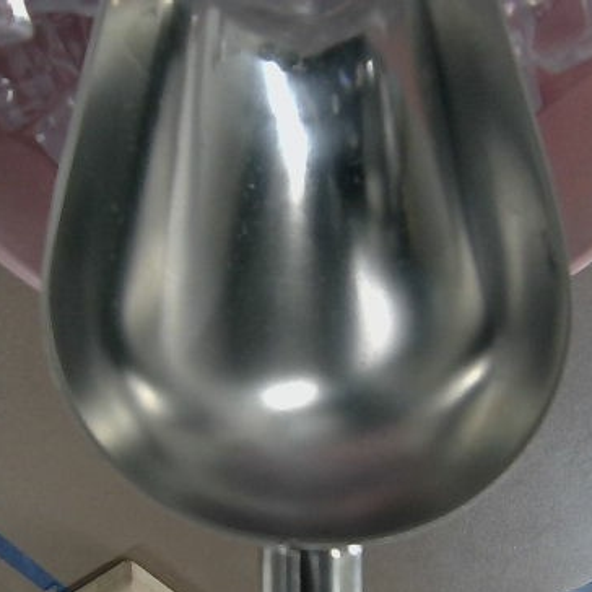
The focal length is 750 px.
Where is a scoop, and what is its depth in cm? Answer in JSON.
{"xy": [308, 277], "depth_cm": 12.2}
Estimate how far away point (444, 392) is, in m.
0.13
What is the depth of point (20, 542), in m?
0.35
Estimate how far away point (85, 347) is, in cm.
13.2
